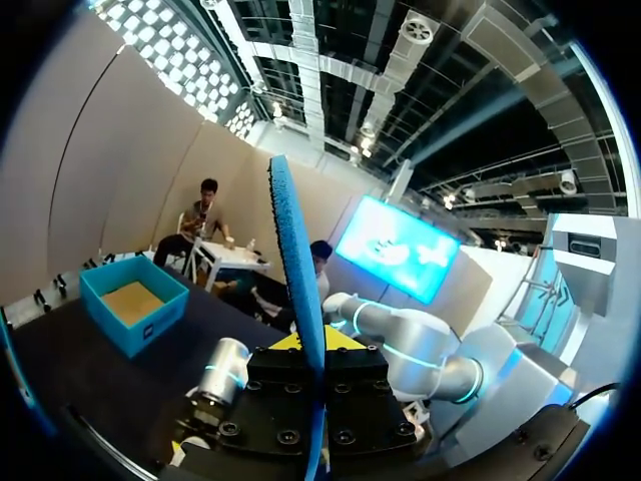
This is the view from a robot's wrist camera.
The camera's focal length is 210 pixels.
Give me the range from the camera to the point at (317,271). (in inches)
Around 77.3 in.
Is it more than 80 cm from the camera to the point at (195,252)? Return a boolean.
True
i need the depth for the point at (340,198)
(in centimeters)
Roughly 227.8 cm from the viewpoint.
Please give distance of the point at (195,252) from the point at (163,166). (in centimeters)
Around 102.2 cm.
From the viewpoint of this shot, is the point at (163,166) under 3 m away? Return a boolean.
True
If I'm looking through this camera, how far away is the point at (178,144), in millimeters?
That's 1721 mm.
